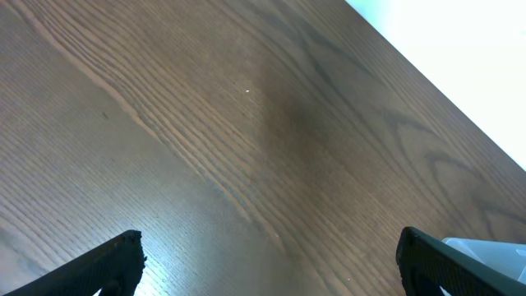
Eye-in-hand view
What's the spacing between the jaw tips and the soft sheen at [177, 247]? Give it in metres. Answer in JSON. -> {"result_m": 0.271}
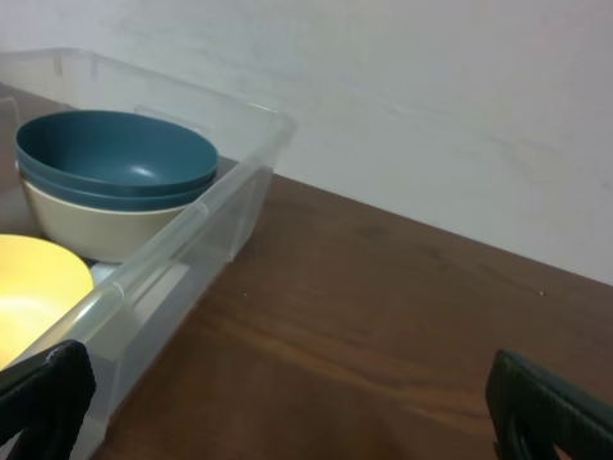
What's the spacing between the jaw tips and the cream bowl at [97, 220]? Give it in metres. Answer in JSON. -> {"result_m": 0.261}
